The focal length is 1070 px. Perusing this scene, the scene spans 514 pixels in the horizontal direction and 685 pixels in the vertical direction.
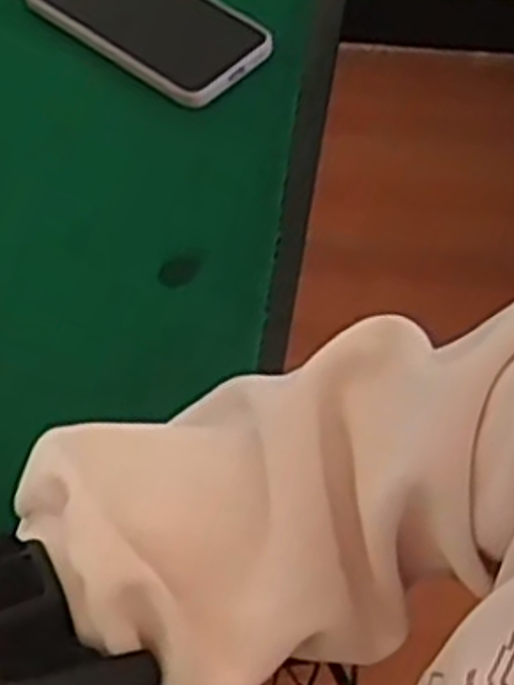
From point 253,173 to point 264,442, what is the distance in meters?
0.30

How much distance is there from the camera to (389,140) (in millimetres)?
1638

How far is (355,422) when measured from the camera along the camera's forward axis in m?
0.44

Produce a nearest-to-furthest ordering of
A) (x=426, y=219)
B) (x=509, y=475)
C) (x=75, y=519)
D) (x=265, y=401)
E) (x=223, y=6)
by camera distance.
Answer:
(x=509, y=475), (x=75, y=519), (x=265, y=401), (x=223, y=6), (x=426, y=219)

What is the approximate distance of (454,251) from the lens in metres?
1.48

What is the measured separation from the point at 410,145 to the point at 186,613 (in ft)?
4.24

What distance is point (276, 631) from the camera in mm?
424

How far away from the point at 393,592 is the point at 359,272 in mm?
1056

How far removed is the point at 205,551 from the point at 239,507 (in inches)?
0.87

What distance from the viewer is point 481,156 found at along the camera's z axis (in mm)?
1590

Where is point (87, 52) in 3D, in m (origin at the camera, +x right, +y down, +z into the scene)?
(-0.105, -0.181, 0.698)

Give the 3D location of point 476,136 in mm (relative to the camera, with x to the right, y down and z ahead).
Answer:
(332, -312, 1622)

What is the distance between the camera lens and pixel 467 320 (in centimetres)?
146.5

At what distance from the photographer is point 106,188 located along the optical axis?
0.72 m

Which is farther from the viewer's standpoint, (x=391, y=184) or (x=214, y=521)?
(x=391, y=184)

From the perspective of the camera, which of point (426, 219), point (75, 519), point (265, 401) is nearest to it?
point (75, 519)

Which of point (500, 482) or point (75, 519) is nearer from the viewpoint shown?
point (500, 482)

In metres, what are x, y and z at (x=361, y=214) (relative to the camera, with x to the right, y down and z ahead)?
(0.147, -0.180, 1.516)

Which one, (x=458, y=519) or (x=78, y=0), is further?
(x=78, y=0)

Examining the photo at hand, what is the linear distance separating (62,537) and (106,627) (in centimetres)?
3.9

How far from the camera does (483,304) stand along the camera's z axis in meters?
1.46

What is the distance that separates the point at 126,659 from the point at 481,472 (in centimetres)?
15.7

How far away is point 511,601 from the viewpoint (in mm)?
335
